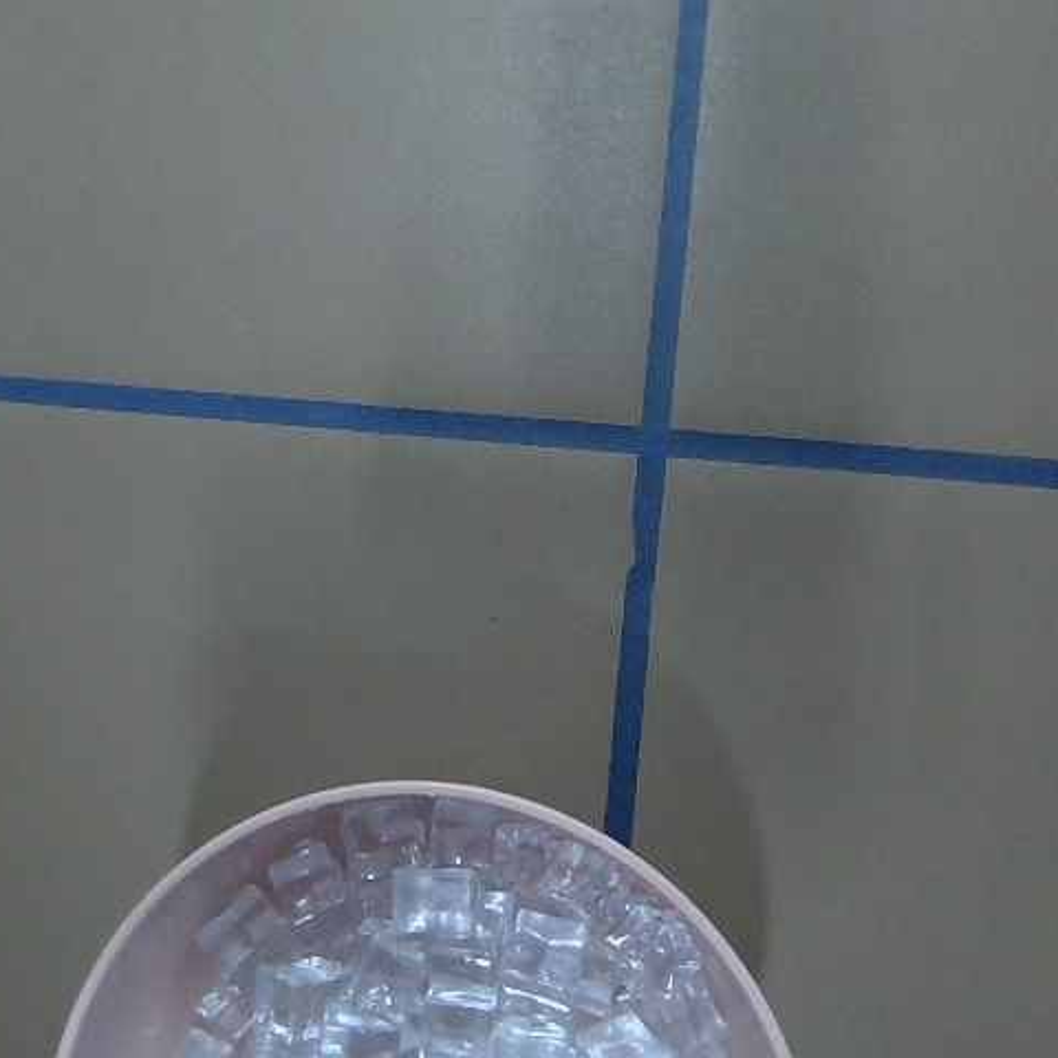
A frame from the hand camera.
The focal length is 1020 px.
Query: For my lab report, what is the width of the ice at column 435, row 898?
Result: 25 mm.
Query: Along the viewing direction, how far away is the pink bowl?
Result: 298 mm.
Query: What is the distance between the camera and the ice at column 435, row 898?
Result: 291 mm.
